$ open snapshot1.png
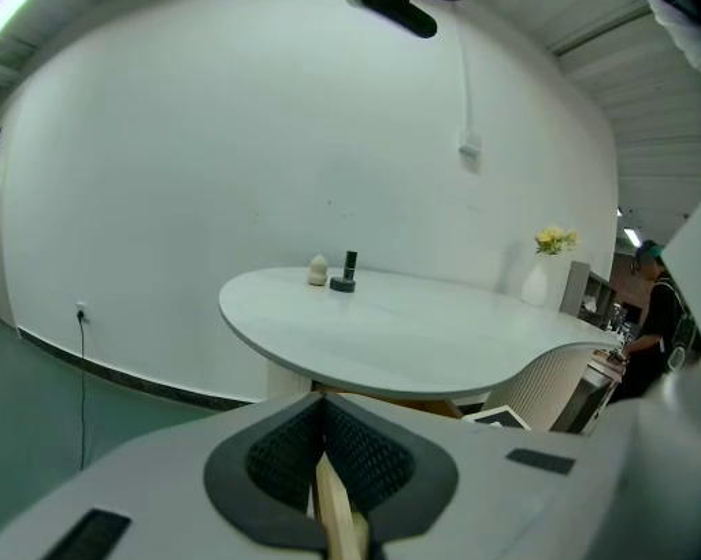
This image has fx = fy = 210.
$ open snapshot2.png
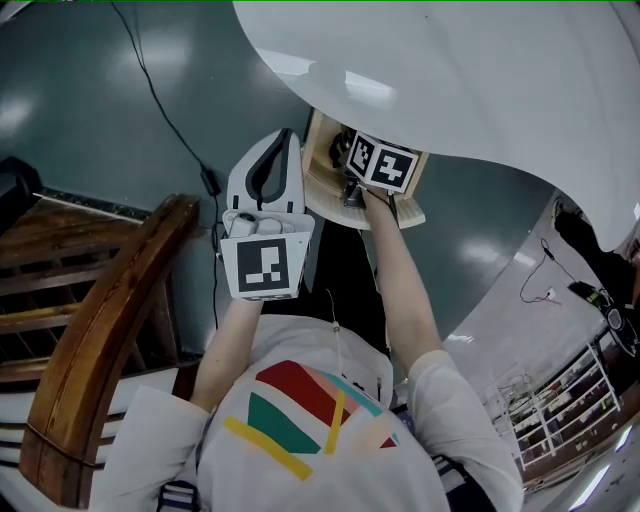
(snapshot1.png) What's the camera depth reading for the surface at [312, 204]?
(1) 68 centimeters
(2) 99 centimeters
(1) 68 centimeters
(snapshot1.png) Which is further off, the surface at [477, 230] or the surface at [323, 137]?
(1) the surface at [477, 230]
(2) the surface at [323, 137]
(1) the surface at [477, 230]
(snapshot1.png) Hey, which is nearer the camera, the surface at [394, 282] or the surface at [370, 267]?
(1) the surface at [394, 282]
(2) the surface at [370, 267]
(1) the surface at [394, 282]
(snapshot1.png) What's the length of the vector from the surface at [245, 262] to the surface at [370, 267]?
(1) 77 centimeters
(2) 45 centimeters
(2) 45 centimeters
